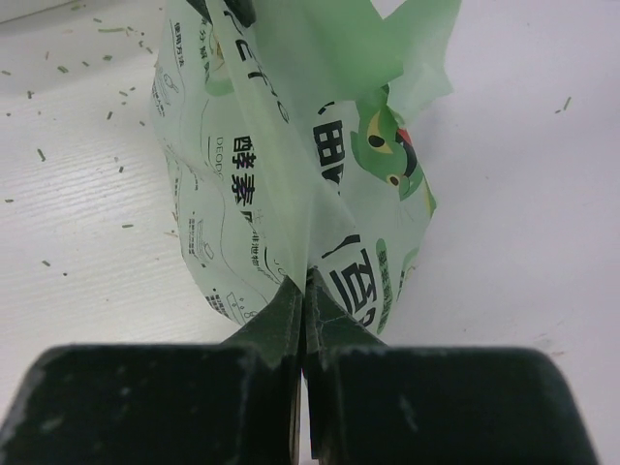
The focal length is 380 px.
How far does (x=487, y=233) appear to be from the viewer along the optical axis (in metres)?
0.34

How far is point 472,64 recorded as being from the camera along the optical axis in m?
0.35

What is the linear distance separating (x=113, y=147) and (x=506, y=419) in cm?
32.4

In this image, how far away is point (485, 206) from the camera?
0.34 m

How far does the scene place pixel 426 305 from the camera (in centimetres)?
32.1

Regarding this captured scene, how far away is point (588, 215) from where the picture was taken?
35.2 cm

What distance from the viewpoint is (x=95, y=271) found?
28.5 cm

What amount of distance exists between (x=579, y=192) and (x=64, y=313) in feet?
1.49

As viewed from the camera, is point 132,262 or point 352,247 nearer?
point 352,247

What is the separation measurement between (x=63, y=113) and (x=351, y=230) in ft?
0.86

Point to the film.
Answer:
(294, 218)

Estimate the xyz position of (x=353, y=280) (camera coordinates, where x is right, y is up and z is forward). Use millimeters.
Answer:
(19, -21, 169)

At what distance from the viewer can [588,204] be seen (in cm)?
35.3

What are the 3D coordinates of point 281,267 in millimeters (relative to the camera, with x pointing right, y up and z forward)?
(-11, -13, 141)

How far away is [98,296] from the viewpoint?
0.931ft

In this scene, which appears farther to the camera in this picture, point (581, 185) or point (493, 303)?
point (581, 185)

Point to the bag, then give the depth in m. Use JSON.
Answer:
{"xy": [291, 145], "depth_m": 0.112}

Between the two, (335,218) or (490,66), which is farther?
(490,66)

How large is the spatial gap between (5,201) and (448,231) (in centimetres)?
35.2
